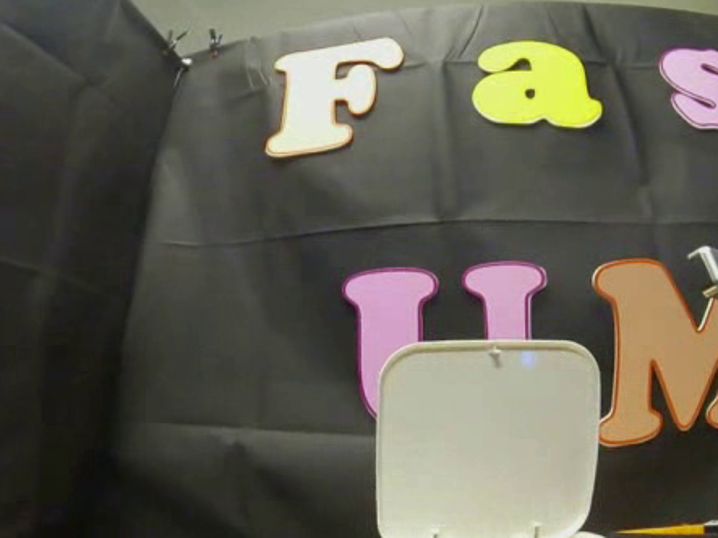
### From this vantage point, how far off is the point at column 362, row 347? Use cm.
79.1 cm

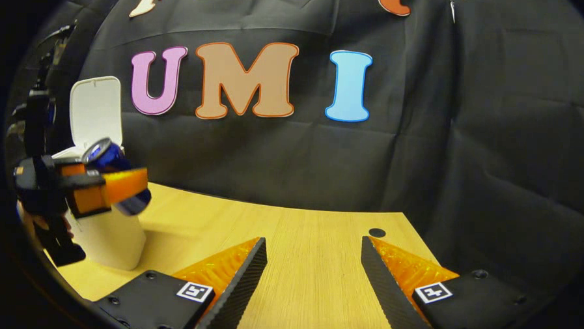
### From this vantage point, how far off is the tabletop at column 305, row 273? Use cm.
36.9 cm

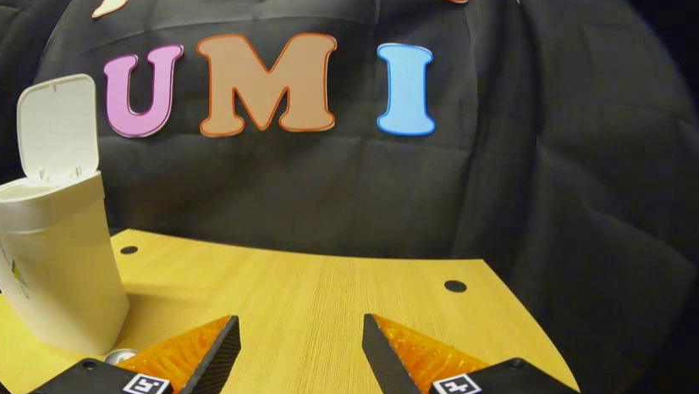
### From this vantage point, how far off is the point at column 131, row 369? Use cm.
5.9 cm

